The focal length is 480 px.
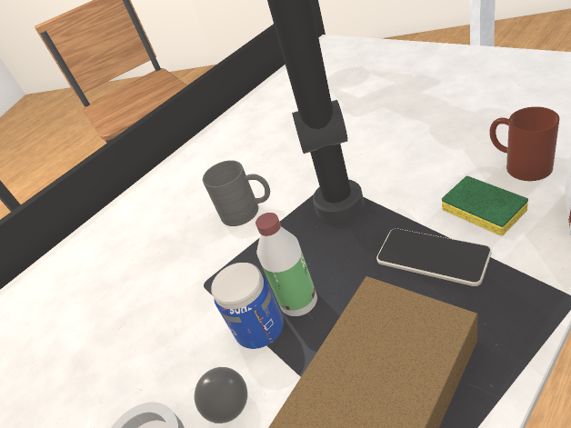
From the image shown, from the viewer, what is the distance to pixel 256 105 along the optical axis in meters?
1.21

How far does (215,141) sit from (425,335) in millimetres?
730

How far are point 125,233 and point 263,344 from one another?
43.4cm

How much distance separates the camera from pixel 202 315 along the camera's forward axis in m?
0.75

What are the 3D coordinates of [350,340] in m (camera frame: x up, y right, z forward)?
(-0.153, 0.078, 0.582)

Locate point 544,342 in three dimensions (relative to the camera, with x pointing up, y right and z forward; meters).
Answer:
(-0.154, 0.311, 0.581)

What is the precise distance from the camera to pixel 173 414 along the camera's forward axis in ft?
2.01

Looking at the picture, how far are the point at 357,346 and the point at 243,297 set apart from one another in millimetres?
153

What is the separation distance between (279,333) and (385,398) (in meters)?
0.20

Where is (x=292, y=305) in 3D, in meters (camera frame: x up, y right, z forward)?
(-0.131, 0.009, 0.686)

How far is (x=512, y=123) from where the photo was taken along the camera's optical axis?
0.77m

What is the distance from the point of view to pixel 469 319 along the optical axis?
1.841 ft

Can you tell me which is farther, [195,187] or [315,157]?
[195,187]

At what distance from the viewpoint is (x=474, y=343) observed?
0.59 m

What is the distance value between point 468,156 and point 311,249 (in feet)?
1.09

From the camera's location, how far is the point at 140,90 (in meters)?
2.24

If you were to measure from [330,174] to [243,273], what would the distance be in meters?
0.23

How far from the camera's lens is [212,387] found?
0.58 m

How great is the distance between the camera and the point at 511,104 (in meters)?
0.94
